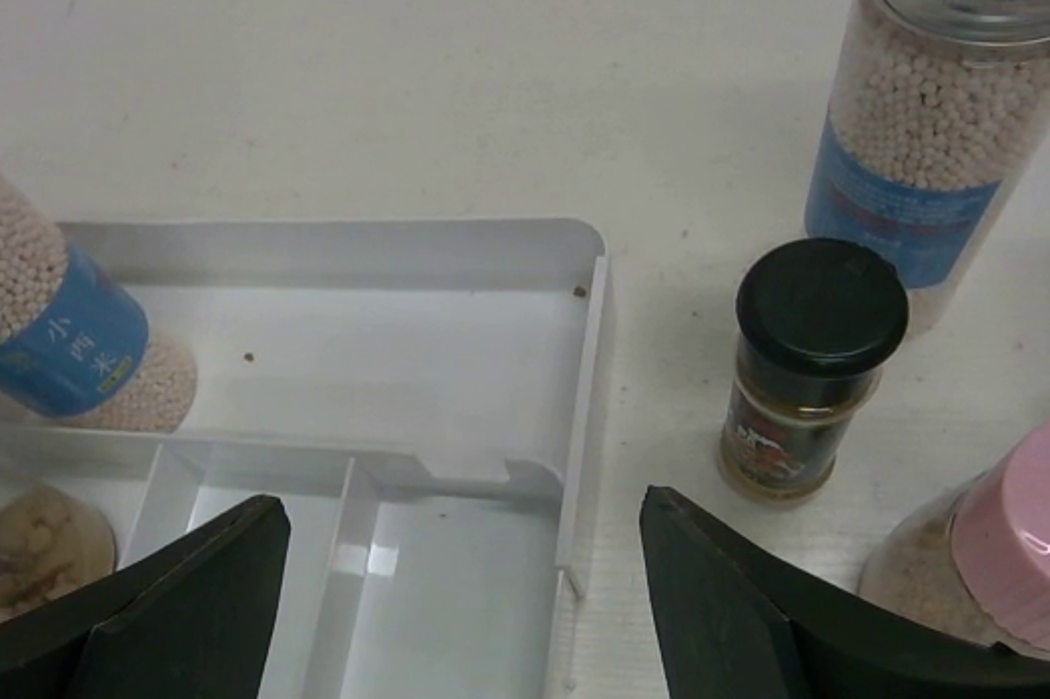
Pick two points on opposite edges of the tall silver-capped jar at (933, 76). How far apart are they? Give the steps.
Physical size ≈ 6.0 cm
Opposite edges: (846, 26), (1042, 140)
Apparent size = √((1042 - 846)² + (140 - 26)²) = 227 px
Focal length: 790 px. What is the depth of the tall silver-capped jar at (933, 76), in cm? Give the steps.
Distance = focal length × physical size / apparent size = 790 × 6.0 / 227 = 20.9 cm
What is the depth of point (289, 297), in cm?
36.4
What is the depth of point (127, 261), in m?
0.373
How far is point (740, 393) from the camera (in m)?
0.227
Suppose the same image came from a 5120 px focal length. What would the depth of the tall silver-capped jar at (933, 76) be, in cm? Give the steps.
Distance = focal length × physical size / apparent size = 5120 × 6.0 / 227 = 135.3 cm
